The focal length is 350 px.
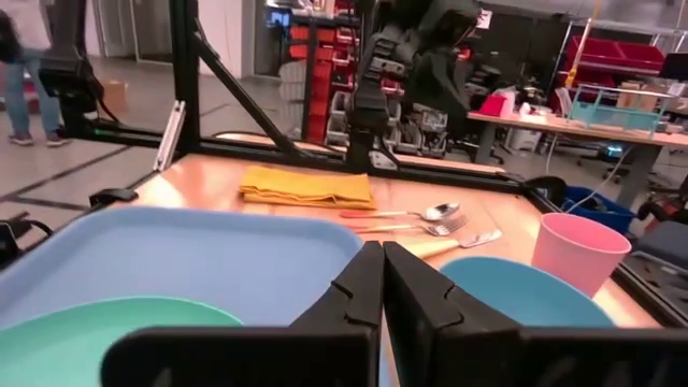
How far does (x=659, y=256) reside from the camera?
4.600 ft

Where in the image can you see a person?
(22, 74)

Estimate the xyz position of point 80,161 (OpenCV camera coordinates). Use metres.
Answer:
(-1.905, -0.242, 2.473)

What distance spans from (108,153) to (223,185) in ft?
8.756

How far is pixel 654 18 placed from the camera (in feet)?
12.242

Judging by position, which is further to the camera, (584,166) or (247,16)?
(247,16)

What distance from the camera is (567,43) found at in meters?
3.564

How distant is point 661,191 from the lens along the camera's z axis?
3.087m

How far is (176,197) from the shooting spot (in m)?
0.537

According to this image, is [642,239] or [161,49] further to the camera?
[161,49]

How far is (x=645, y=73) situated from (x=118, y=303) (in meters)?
4.550

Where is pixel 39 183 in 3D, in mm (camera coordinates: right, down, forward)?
(-1871, -74, 2104)

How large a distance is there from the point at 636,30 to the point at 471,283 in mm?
4898

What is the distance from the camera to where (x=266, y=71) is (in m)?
4.744

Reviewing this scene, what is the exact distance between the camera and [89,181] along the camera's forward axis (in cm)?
220.5

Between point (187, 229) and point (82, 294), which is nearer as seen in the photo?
point (82, 294)

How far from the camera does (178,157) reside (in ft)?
2.266

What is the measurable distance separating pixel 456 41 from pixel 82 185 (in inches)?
97.90
